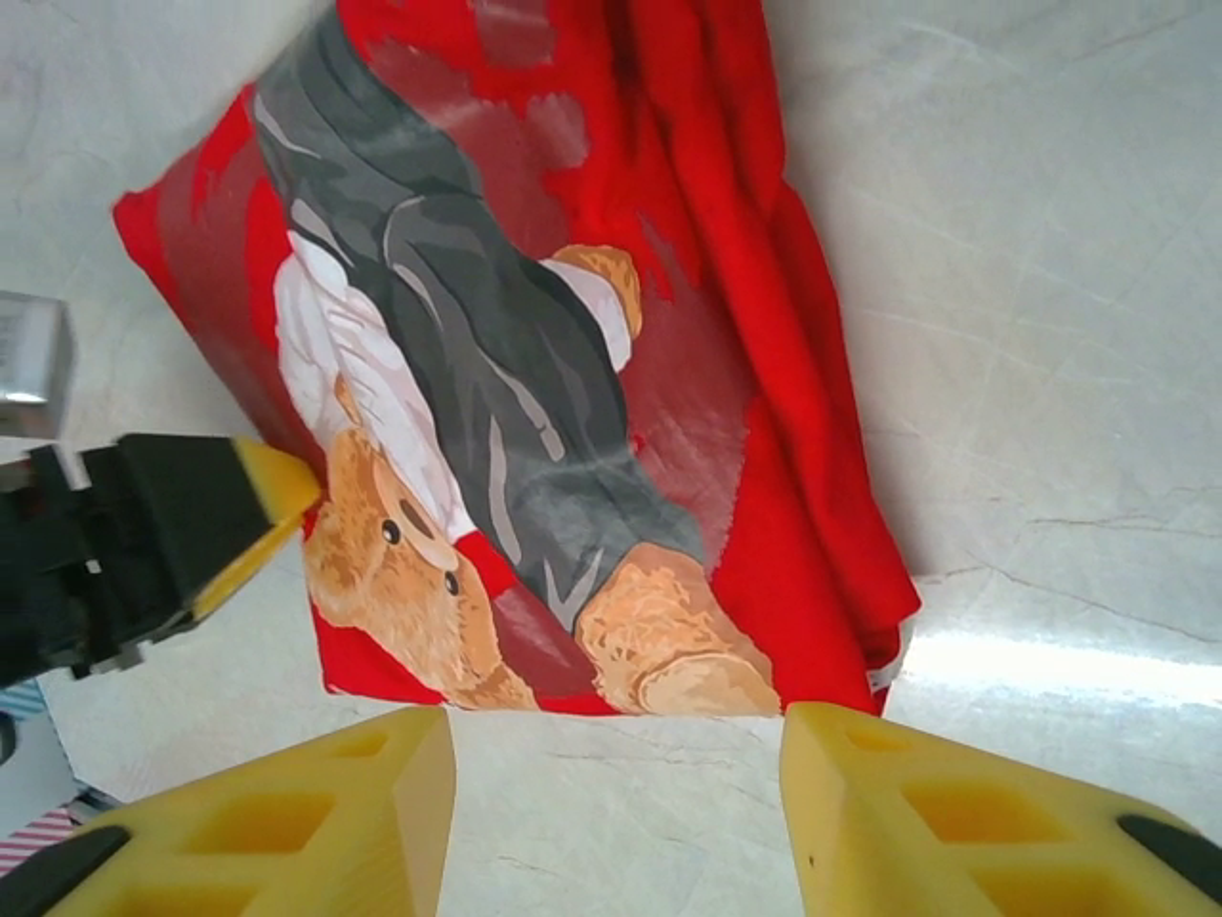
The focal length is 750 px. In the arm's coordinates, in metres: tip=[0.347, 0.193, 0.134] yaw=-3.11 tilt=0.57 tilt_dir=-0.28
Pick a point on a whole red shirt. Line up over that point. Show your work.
Whole red shirt: at (764, 440)
Spot straight below the gripper: (834, 503)
Gap right in the picture ~ -0.014 m
Gap up in the picture ~ 0.015 m
Picture right, in the arm's axes = (cos(yaw), sin(yaw)) = (cos(-3.11), sin(-3.11)) = (-1.000, -0.032)
Picture up, in the arm's axes = (-sin(yaw), cos(yaw)) = (0.032, -1.000)
Move = gap right * picture right + gap up * picture up = -0.014 * (-1.000, -0.032) + 0.015 * (0.032, -1.000) = (0.014, -0.015) m
Target = tip + move = (0.347, 0.193) + (0.014, -0.015) = (0.361, 0.178) m
Length of the move = sqrt(0.014**2 + (-0.015)**2) = 0.021 m
Lined up before moving (within 0.02 m)? 0.021 >= 0.02, so no
